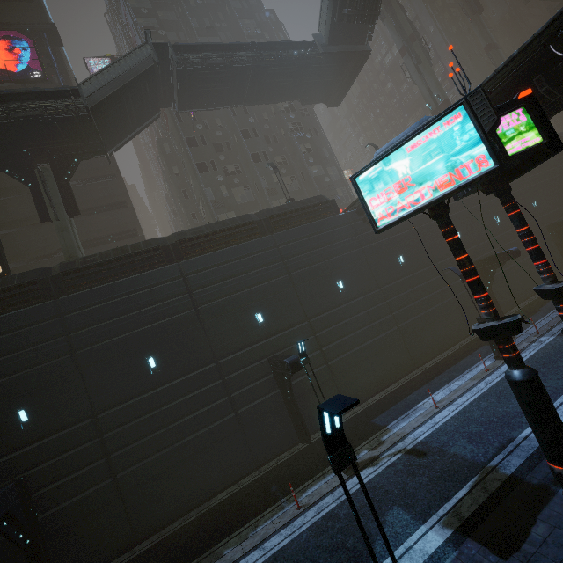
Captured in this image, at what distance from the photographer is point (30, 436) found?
12.4 metres

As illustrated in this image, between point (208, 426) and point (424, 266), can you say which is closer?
point (208, 426)

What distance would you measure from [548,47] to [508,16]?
76359 mm

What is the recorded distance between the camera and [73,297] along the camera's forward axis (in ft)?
45.9

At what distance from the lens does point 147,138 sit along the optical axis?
176ft

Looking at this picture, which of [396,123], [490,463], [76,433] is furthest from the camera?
[396,123]

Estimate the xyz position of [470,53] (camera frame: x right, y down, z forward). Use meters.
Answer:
(33.24, -40.22, 49.59)

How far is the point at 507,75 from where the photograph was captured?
1102cm

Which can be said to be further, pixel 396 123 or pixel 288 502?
pixel 396 123

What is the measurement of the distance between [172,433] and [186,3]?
1758 inches

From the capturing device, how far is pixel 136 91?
20.0 m

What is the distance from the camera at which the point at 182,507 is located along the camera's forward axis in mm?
13492

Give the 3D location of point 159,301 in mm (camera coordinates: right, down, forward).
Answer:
(-6587, 1070, 15219)

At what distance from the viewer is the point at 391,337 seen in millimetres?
18969

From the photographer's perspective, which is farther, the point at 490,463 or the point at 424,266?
the point at 424,266

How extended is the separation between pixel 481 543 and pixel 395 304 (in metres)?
14.1

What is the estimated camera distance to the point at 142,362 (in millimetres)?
14406

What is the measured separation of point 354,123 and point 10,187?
6919cm

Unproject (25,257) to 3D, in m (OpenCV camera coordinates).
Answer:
(-21.49, -2.03, 23.67)

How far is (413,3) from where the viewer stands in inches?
1950

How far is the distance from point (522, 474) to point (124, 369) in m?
16.0

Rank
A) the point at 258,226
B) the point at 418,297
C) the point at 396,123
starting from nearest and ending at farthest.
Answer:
the point at 258,226 < the point at 418,297 < the point at 396,123

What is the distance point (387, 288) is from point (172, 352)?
1449 cm
